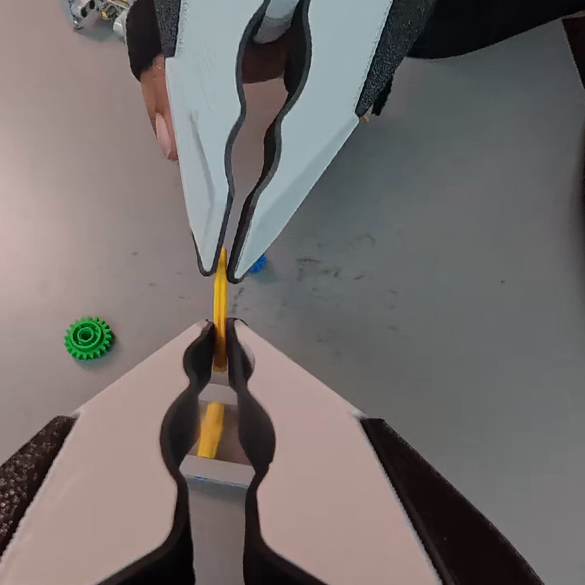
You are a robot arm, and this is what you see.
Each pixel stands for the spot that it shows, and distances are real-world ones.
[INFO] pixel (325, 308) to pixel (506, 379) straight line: 84 millimetres
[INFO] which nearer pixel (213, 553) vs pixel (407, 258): pixel (213, 553)
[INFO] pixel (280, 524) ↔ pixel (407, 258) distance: 196 millimetres
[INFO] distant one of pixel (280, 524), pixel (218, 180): pixel (218, 180)
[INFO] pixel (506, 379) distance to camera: 219 millimetres
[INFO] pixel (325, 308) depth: 231 millimetres
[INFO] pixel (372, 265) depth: 246 millimetres
